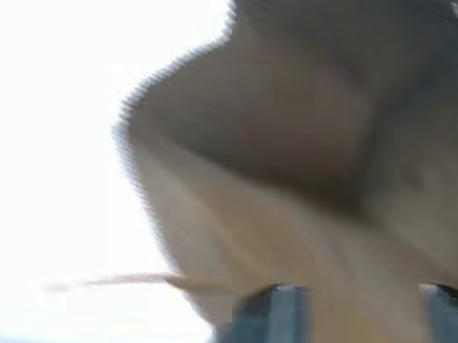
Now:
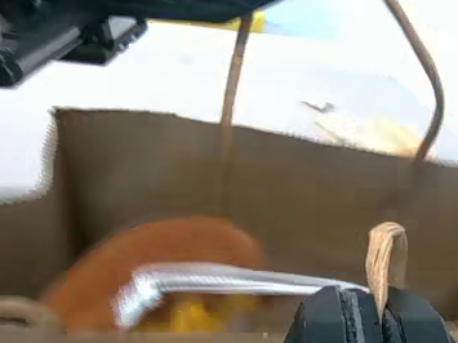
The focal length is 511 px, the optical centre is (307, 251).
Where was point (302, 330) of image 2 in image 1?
on the gripper
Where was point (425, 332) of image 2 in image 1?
on the gripper
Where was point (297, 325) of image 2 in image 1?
on the gripper
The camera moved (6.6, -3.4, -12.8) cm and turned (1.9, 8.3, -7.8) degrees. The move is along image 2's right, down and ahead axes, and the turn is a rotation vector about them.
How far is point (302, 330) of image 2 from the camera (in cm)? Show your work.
Same point in image 1: it moves with the camera, so can't triangulate
Depth ≈ 7.5 cm
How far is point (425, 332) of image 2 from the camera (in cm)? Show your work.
Same point in image 1: it moves with the camera, so can't triangulate
Depth ≈ 7.3 cm
